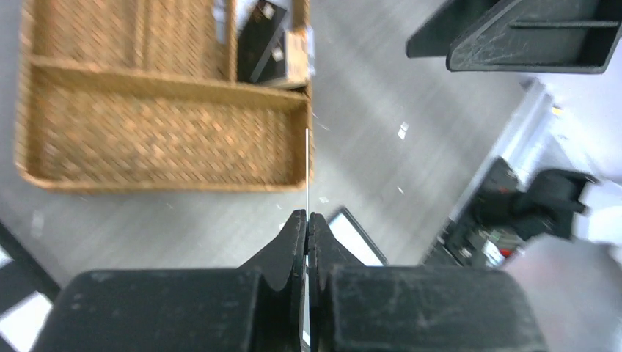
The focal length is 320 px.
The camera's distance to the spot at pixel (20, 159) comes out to 25.1 cm.
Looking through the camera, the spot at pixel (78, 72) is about 27.5 cm away.
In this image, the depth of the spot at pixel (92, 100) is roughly 31.7 cm.
